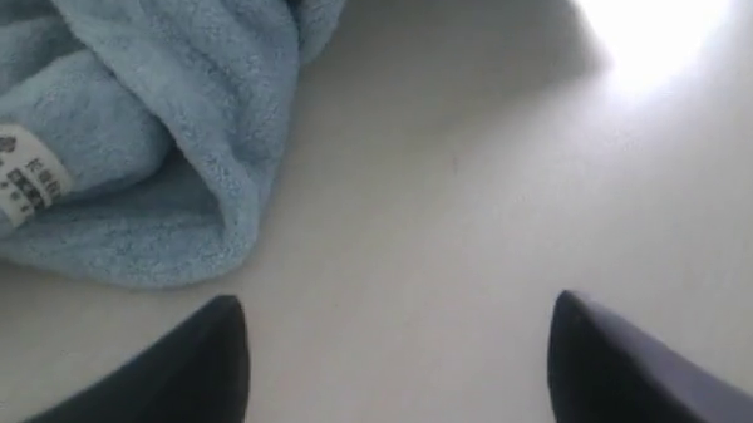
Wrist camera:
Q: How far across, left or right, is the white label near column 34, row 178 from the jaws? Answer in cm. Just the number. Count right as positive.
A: -10.7
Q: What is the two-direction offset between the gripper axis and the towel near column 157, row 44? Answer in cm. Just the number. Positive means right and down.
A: -8.5, -4.7
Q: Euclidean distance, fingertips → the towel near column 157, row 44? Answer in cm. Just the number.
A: 15.4
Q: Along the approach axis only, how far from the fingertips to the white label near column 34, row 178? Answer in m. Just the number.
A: 0.071
